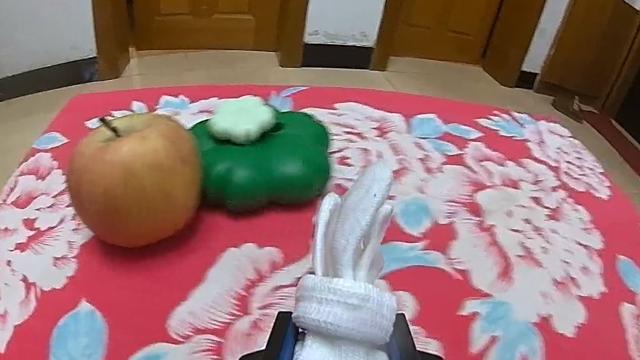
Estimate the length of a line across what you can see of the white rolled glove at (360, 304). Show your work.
Physical size ≈ 3.0 cm
Endpoints: (295, 304), (397, 305)
Size in pixels = √((397 − 295)² + (305 − 304)²) = 102 px
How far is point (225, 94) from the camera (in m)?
0.297
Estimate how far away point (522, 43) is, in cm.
184.7
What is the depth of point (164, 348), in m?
0.140
